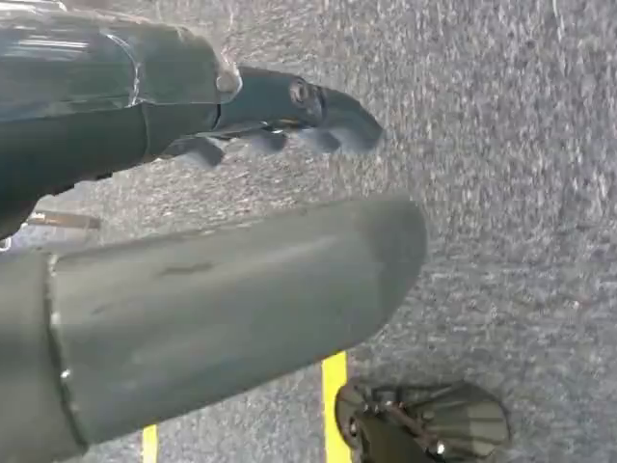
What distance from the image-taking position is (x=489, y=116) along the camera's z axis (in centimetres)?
42.5

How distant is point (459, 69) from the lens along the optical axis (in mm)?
440

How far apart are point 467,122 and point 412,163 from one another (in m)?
0.07

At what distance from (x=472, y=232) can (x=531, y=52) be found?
17.8 cm

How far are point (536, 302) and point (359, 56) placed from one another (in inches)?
13.14

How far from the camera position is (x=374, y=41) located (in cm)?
49.3

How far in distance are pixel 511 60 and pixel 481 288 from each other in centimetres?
22.5

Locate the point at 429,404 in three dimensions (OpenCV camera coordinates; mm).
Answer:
(128, 185, 446)

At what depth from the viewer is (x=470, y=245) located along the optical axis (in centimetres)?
43.6

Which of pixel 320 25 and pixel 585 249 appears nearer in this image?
pixel 585 249

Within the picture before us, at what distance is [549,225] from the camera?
0.40 metres

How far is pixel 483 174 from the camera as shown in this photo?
428 millimetres

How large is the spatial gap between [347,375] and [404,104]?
1.083 ft

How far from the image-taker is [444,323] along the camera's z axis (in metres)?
0.45

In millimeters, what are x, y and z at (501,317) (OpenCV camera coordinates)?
(191, 86, 420)

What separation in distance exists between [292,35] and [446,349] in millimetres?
439

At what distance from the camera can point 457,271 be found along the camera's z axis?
0.44m

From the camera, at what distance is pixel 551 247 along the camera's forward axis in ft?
1.30

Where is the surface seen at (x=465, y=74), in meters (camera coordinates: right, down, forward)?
(0.160, -0.161, 0.437)
